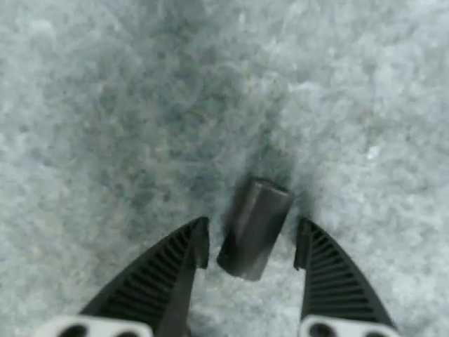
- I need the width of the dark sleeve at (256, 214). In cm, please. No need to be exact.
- 2cm
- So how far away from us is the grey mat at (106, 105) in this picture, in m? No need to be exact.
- 0.13m
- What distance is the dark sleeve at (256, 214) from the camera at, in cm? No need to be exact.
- 11cm
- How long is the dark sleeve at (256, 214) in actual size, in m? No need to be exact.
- 0.04m
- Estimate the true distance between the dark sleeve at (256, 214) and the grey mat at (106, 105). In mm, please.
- 75mm
